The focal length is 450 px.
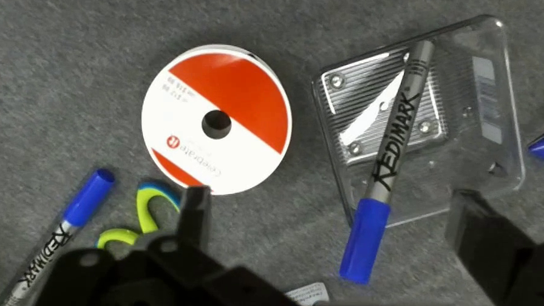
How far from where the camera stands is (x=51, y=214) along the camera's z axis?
34.1cm

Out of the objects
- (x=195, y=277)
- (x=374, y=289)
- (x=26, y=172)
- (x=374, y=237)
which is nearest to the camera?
(x=195, y=277)

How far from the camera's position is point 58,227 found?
12.94 inches

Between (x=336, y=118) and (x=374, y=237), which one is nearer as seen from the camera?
(x=374, y=237)

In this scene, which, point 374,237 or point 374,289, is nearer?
point 374,237

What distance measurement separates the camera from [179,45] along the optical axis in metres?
0.306

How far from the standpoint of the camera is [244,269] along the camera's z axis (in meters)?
0.098

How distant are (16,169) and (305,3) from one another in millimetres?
245

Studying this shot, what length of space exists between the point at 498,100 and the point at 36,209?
13.12 inches

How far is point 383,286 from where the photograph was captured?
1.230 feet

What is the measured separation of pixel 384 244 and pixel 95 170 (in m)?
0.232

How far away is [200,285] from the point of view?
9.2cm

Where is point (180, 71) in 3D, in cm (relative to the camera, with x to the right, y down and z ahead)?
(-6.0, -5.3, 28.7)

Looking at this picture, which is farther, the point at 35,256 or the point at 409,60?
the point at 35,256

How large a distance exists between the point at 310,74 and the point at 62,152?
19.2cm

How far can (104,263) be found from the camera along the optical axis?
105 mm

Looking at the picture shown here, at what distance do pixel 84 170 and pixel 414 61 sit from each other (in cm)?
25.0

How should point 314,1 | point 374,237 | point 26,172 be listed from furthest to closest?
point 26,172 → point 314,1 → point 374,237

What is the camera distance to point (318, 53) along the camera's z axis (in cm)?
31.4

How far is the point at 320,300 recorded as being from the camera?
0.362 m

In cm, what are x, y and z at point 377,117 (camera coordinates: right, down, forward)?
(7.6, -2.5, 32.4)

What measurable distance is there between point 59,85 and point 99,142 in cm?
4.9

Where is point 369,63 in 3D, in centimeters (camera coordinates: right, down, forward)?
(6.8, -6.3, 31.6)
